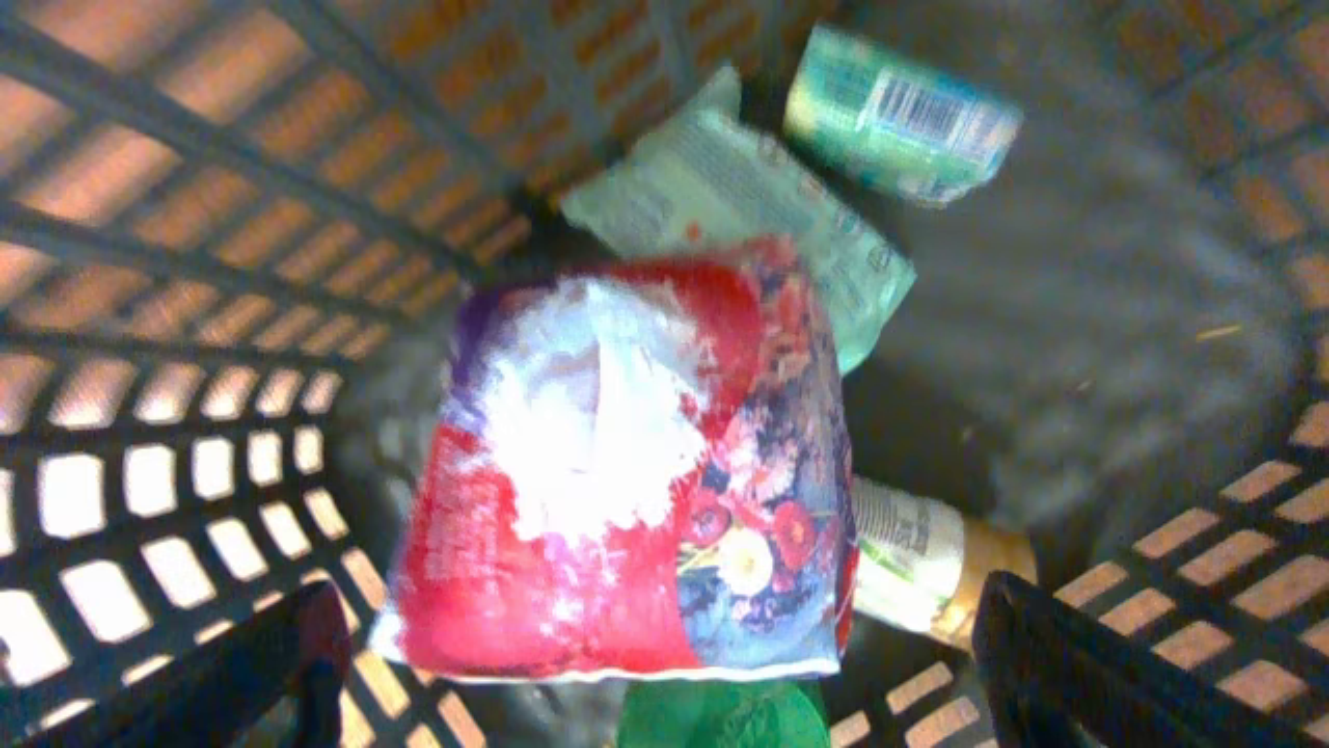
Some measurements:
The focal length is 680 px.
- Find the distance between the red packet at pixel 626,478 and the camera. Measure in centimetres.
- 16.9 cm.
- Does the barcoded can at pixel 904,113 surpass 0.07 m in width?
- No.
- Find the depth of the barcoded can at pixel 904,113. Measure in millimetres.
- 225 mm.
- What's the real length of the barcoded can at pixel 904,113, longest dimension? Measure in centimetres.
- 7.5 cm.
